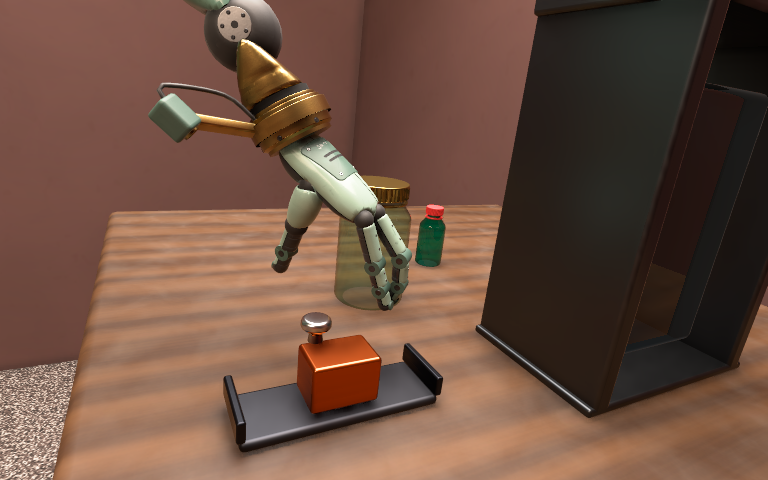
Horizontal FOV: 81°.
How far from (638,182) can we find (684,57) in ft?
0.26

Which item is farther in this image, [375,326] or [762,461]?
[375,326]

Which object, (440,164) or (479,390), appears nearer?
(479,390)

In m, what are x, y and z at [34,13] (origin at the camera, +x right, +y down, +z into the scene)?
(-1.044, -0.677, 1.352)

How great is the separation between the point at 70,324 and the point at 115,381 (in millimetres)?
1658

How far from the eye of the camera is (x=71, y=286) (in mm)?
1626

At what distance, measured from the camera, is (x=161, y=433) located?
11.22 inches

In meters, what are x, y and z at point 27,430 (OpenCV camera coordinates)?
(-1.075, 0.575, 1.365)

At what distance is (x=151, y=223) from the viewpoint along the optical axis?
2.217 feet

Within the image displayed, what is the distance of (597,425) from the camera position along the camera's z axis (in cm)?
33.6

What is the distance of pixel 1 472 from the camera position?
1218mm

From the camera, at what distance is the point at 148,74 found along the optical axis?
1530 mm

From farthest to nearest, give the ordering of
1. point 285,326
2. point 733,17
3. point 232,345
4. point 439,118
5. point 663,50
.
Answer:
point 439,118 > point 285,326 > point 232,345 > point 733,17 > point 663,50

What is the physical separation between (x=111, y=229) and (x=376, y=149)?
1214 millimetres

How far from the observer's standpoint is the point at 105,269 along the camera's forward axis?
0.51 m

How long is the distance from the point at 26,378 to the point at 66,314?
243mm

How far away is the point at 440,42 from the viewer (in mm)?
1342

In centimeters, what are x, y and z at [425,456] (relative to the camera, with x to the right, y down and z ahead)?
(2.7, 13.8, 28.9)

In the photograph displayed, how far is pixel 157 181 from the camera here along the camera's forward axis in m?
1.65

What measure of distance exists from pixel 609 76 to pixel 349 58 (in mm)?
1651

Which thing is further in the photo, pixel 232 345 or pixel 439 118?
pixel 439 118

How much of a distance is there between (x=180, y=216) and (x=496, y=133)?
2.557ft

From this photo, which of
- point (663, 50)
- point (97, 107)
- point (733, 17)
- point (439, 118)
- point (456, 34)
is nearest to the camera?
point (663, 50)
